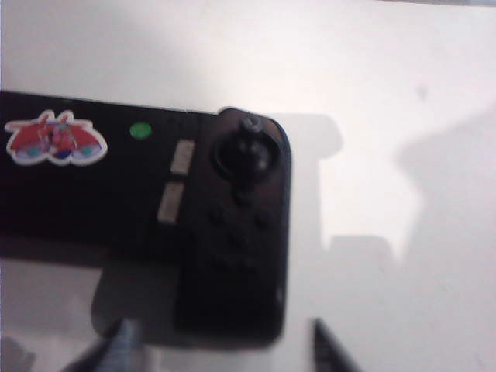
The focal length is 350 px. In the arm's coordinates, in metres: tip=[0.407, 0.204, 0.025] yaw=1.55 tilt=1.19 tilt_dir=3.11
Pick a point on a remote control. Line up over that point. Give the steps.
Remote control: at (171, 187)
Going straight down, the gripper lands at: (223, 351)
Error right in the image ≈ -0.027 m
Error up in the image ≈ 0.064 m
Image right, in the arm's axes = (cos(yaw), sin(yaw)) = (cos(1.55), sin(1.55)) = (0.021, 1.000)
Image up, in the arm's axes = (-sin(yaw), cos(yaw)) = (-1.000, 0.021)
Move = error right × image right + error up × image up = -0.027 × (0.021, 1.000) + 0.064 × (-1.000, 0.021) = (-0.065, -0.026) m
New position = tip + move = (0.407, 0.204) + (-0.065, -0.026) = (0.342, 0.178) m
Length of the move = √((-0.065)² + (-0.026)²) = 0.070 m
Lined up already (within 0.02 m)? 0.070 ≥ 0.02, so no
